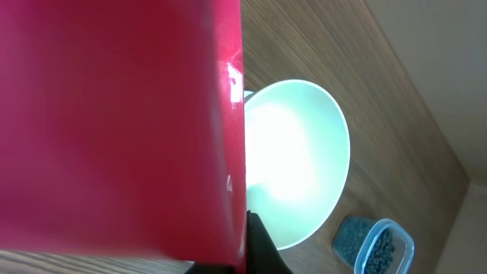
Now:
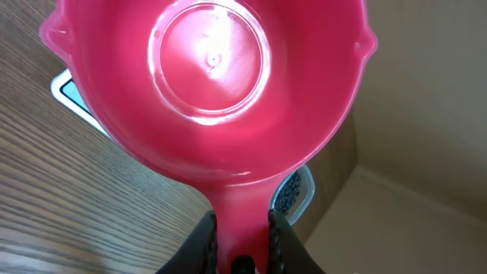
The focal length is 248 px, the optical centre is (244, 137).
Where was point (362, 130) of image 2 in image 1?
[461, 145]
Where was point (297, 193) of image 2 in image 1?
[392, 250]
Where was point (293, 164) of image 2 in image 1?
moved
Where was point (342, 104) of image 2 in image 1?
moved
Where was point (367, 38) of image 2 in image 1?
moved
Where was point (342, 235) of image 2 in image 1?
out of view
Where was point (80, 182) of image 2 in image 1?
out of view
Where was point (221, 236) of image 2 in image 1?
moved
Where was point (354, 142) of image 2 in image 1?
[455, 159]
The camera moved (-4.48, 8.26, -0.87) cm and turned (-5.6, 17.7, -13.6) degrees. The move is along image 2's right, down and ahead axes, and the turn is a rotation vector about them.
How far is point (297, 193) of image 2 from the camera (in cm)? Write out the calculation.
In image 1: (392, 250)
Lens distortion: small
Corrected for the turn = (392, 250) rotated by (5.6, -17.7, 13.6) degrees = (276, 231)
Shift in y = 231 - 193 = 38 px
Pixels from centre = 231 - 137 = 94 px
Depth = (focal length * move down - pixels from centre * move ahead) / shift = (248 * 8.26 - 94 * (-0.87)) / 38 = (2048.48 - (-81.78)) / 38 = 2130.26 / 38 = 56.1 cm
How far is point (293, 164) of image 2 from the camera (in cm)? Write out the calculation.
In image 1: it moved, so can't triangulate
Depth by eye ~ 8.6 cm
